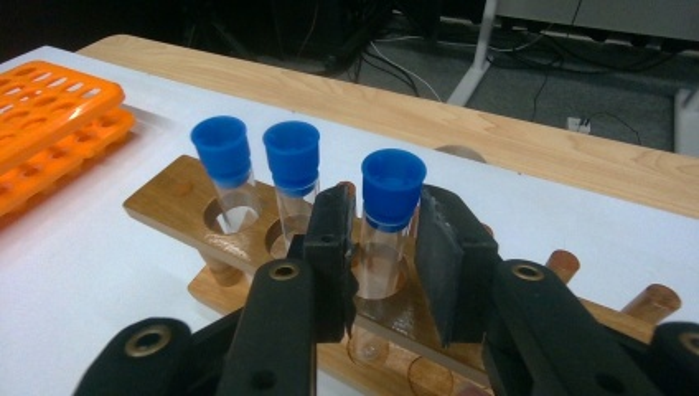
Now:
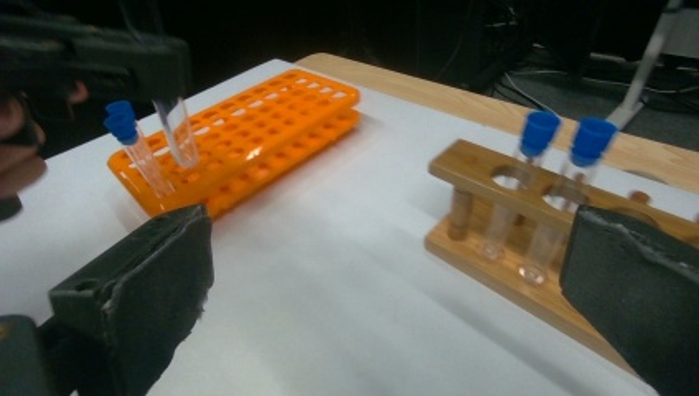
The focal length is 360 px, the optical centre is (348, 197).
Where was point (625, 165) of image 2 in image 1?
[443, 140]
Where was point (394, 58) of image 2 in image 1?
[252, 34]
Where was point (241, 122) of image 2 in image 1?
out of view
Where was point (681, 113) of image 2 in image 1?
[519, 68]
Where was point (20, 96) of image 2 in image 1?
out of view
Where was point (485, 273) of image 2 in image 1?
hidden
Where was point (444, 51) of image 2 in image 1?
[303, 23]
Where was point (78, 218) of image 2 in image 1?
out of view
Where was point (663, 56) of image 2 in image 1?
[499, 18]
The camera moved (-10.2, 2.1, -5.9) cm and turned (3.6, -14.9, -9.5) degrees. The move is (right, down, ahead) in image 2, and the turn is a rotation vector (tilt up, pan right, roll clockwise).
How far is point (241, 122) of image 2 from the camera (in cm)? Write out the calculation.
In image 1: out of view, so can't triangulate
Depth ≈ 37.0 cm
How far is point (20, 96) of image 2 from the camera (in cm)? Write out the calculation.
In image 1: out of view, so can't triangulate
Depth ≈ 15.0 cm
